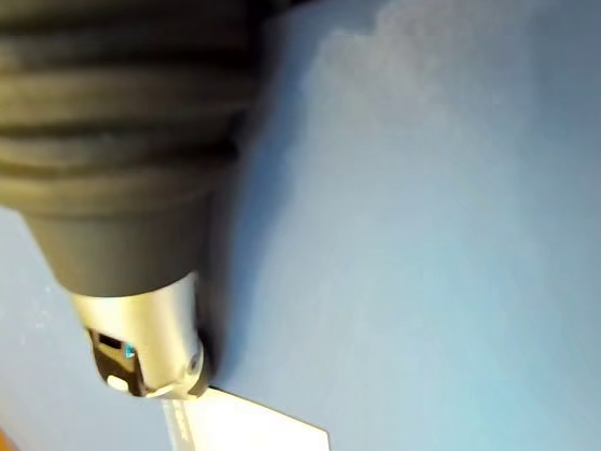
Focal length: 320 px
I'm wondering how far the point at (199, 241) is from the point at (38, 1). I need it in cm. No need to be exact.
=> About 10 cm.
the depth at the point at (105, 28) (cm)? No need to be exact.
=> Roughly 9 cm.
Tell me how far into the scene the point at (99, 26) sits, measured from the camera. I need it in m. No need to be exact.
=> Somewhere near 0.09 m.
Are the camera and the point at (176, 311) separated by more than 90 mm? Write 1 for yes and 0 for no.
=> 1
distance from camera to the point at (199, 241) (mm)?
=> The camera is 158 mm from the point at (199, 241).
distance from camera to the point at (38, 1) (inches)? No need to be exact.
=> I'd estimate 3 in.
